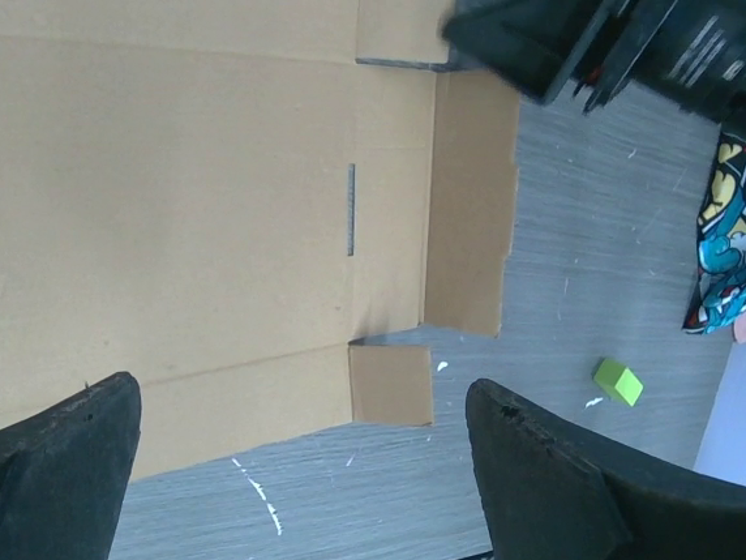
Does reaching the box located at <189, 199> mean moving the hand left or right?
Going by the photo, left.

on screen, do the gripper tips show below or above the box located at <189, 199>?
The gripper tips appear below the box located at <189, 199> in the frame.

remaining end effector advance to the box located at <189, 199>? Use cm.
16.9 cm from the fingertips.

